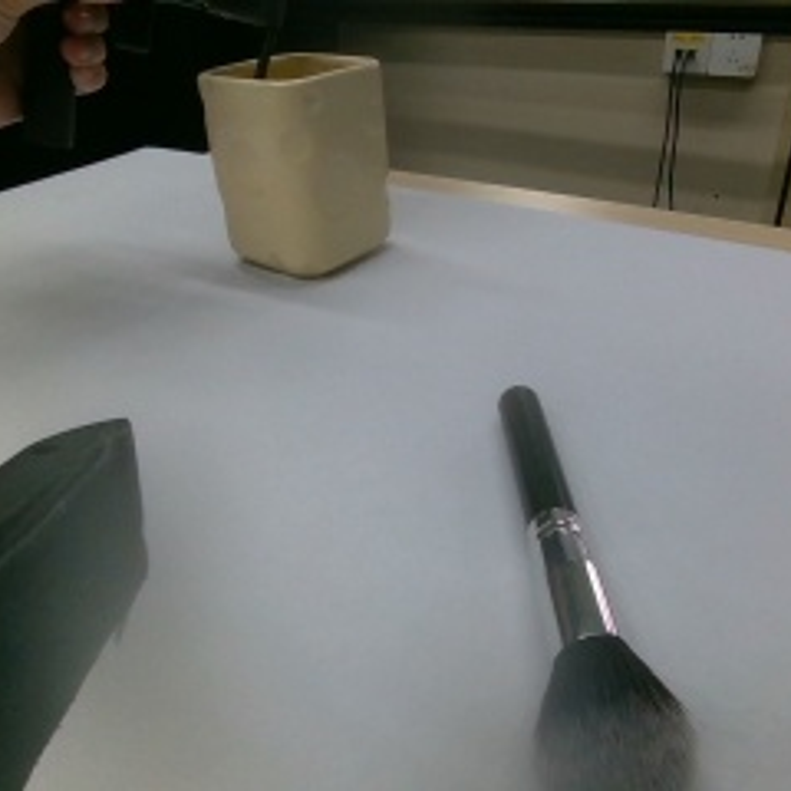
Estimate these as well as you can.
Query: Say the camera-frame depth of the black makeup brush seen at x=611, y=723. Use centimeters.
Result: About 15.1 cm.
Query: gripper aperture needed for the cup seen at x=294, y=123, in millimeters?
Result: About 95 mm.
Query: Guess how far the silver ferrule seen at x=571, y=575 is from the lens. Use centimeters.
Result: About 19.7 cm.
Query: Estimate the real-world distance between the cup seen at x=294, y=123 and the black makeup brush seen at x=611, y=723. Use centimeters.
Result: About 31.3 cm.
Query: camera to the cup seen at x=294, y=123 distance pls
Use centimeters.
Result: About 36.2 cm.
